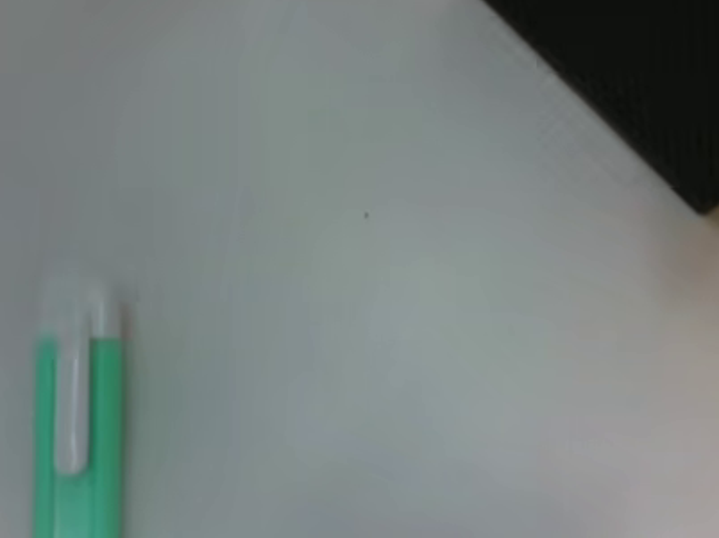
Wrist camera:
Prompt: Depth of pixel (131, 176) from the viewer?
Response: It's about 21.7 cm away.

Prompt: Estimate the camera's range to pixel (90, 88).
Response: The camera is 22.0 cm from pixel (90, 88).

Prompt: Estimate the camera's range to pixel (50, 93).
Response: Somewhere near 22.0 cm.

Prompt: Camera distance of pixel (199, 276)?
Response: That's 21.3 cm.

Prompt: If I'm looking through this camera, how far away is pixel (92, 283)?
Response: It's roughly 21.2 cm from the lens.

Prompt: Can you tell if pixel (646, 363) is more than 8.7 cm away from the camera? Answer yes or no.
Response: yes

